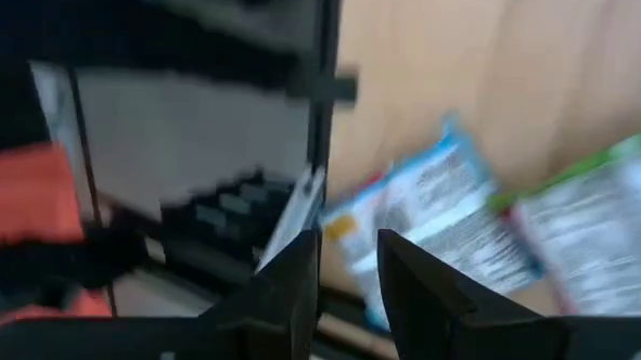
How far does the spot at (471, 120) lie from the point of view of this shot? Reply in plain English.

Roughly 22.3 cm.

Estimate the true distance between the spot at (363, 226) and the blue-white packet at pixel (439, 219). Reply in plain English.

About 5.1 cm.

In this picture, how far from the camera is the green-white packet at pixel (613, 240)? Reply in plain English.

Looks like 17.3 cm.

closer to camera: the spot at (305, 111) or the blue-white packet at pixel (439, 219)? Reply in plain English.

The blue-white packet at pixel (439, 219) is closer.

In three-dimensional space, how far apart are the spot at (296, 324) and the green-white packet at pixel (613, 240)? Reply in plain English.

That's roughly 18.6 cm.

